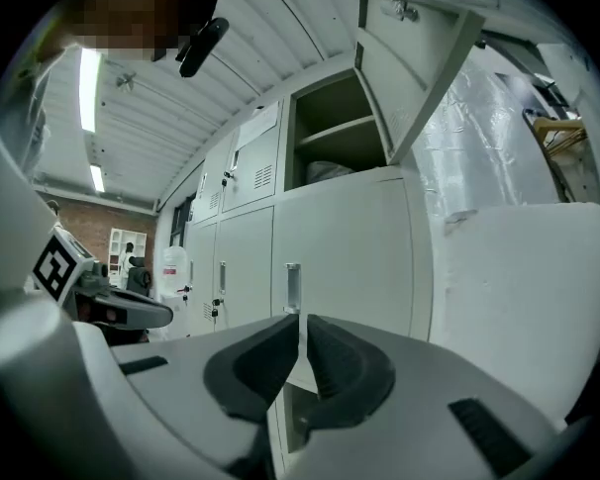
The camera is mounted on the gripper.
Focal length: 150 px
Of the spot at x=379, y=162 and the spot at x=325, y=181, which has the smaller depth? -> spot at x=325, y=181
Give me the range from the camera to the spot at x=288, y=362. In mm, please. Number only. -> 88
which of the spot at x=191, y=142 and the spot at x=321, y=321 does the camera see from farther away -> spot at x=191, y=142
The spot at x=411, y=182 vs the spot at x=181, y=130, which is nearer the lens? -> spot at x=411, y=182
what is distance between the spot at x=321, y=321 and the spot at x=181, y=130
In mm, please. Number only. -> 2705
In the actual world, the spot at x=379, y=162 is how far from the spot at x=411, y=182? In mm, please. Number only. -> 341
